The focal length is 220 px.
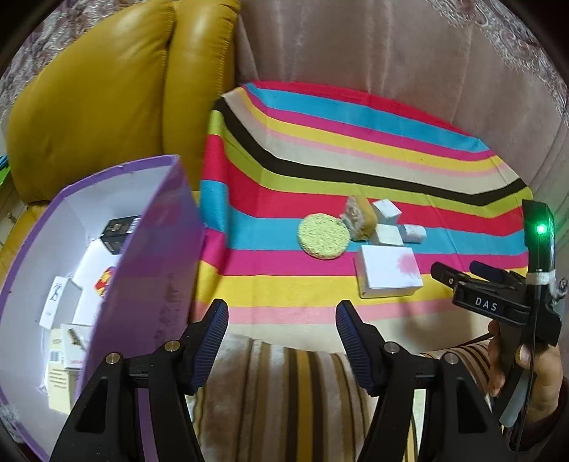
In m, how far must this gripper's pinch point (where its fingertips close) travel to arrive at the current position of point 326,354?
0.10

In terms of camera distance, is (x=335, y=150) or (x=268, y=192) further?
(x=335, y=150)

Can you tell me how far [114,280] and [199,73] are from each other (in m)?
0.34

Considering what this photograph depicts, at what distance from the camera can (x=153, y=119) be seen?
26.4 cm

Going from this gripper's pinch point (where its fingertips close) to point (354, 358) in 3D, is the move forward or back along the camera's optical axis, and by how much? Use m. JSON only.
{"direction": "back", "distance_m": 0.054}

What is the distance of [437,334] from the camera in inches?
9.53

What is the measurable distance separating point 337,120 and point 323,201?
0.29 meters

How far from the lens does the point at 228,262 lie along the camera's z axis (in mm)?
300

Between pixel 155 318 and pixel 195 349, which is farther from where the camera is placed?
pixel 155 318

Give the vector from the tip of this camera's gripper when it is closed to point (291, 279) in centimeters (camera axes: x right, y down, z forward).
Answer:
(1.5, 1.3, 16.3)

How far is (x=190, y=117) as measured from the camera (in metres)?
0.29

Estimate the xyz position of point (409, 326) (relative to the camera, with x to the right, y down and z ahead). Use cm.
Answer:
(18.0, 11.5, 25.3)

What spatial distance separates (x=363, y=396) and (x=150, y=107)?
0.46 metres

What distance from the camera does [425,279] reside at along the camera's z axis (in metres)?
0.30

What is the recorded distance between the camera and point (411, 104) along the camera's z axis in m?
0.47

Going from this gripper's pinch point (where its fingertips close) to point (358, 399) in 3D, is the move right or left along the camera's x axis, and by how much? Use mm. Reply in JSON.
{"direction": "right", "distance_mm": 66}

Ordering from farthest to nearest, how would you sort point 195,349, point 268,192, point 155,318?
1. point 268,192
2. point 155,318
3. point 195,349

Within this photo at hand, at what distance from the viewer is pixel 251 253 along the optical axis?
12.35 inches

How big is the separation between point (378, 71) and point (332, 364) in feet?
2.12

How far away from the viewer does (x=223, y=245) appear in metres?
0.28

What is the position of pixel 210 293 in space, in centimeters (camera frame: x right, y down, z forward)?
(-8.9, 6.1, 26.0)

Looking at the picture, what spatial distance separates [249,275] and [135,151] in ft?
0.88

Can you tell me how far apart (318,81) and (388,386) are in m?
0.64

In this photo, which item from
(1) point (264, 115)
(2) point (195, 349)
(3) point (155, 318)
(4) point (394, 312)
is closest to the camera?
(2) point (195, 349)

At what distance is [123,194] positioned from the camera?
0.24 metres

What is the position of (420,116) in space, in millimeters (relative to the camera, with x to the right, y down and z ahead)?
(422, -390, 480)

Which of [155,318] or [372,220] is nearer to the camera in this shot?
[155,318]
